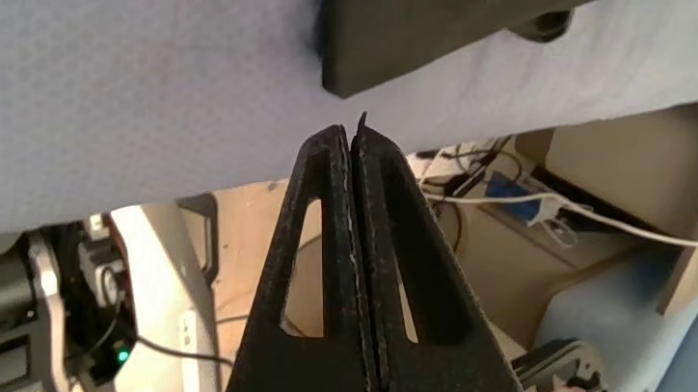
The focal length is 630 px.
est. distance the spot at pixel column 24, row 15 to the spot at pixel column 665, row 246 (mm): 1299
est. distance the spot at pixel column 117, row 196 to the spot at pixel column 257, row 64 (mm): 100
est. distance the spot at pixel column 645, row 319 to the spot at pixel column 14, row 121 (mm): 1270
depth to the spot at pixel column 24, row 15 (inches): 9.2
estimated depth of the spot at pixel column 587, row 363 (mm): 521
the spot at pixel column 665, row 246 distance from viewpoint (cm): 128.6
